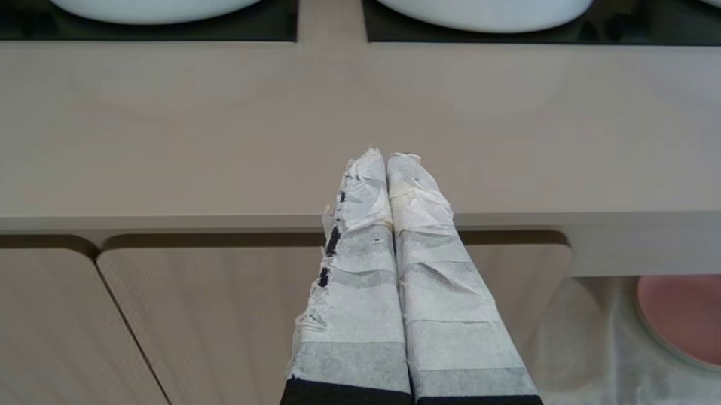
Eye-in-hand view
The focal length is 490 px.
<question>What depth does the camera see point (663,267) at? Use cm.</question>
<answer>I'd estimate 45.1 centimeters.</answer>
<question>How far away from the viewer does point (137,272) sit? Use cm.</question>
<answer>Point (137,272) sits about 40.6 centimeters away.</answer>
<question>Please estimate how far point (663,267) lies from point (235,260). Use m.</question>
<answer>About 0.380 meters, straight-line.</answer>
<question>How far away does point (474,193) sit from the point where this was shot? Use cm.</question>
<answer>It's about 40.5 centimeters away.</answer>
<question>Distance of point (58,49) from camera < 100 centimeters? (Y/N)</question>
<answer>Y.</answer>
